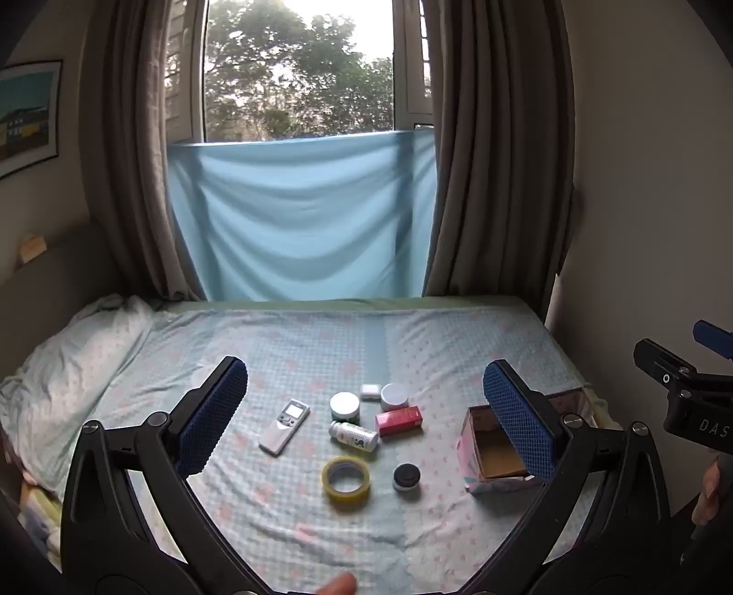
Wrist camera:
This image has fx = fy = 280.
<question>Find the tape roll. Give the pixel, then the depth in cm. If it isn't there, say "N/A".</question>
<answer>(346, 475), 50.1 cm</answer>
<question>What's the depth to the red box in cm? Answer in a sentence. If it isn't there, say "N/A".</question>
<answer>Along the camera's viewing axis, the red box is 59.2 cm out.</answer>
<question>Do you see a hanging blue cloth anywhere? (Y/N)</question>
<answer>Y</answer>
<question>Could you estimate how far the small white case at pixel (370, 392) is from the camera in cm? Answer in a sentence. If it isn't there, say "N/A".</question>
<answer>Relative to the camera, the small white case at pixel (370, 392) sits at a depth of 69.4 cm.</answer>
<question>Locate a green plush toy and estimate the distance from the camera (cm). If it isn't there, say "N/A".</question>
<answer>N/A</answer>
